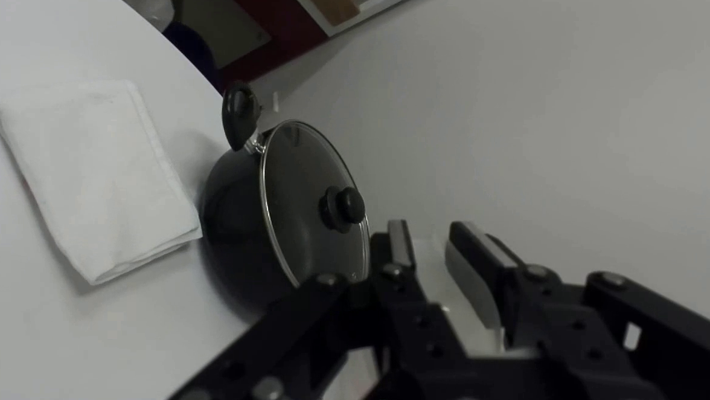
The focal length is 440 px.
[request] Measure the straight-line distance from the point at x=78, y=364 to the point at x=628, y=287. (in metres) No need to be exact. Leave out the unit.
[reply] 0.38
[request] If you measured straight from the point at x=338, y=363 to the point at x=261, y=7 with a ruler, what would you get in metres? No need to be exact. Leave out the unit.
[reply] 1.02
[request] please estimate depth for the point at x=82, y=310
(in metres) No need to be exact. Leave out the unit.
[reply] 0.36
